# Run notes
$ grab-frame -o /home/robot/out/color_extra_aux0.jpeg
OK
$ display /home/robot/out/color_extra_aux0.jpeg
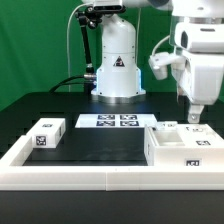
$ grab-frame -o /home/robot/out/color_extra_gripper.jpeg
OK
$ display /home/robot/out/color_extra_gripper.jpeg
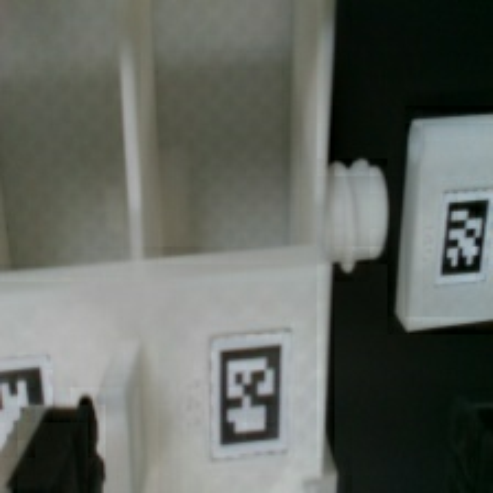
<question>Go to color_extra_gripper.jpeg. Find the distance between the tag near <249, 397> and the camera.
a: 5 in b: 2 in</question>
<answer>a</answer>
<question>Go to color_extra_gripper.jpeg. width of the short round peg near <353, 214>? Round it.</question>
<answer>1 in</answer>
